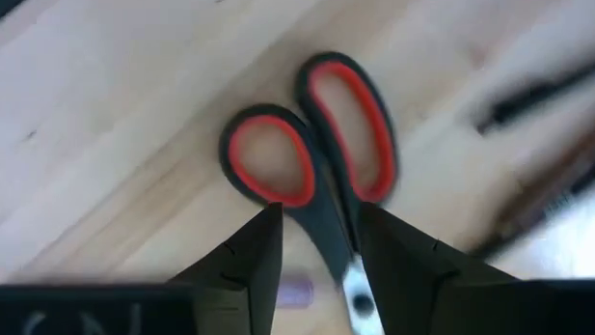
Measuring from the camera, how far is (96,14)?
4.77 inches

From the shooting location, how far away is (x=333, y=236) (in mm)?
144

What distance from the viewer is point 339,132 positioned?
0.14 m

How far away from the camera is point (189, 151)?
13.5cm

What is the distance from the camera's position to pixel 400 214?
15.7cm

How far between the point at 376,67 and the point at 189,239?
0.380ft

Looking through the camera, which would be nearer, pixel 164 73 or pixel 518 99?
pixel 164 73

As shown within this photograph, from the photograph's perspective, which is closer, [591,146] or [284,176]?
[284,176]

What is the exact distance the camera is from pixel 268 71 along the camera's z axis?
13.6 centimetres

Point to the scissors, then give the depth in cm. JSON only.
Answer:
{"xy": [323, 177], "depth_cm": 13.8}

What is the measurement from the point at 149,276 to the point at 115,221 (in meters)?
0.03

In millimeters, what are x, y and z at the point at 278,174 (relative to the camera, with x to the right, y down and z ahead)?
(-9, 3, 143)

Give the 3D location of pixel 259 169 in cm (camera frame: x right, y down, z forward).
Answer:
(-1.7, 0.1, 14.1)

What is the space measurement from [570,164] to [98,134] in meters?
0.23

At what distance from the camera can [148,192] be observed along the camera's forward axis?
0.14 meters

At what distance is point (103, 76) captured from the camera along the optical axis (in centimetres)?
12.5
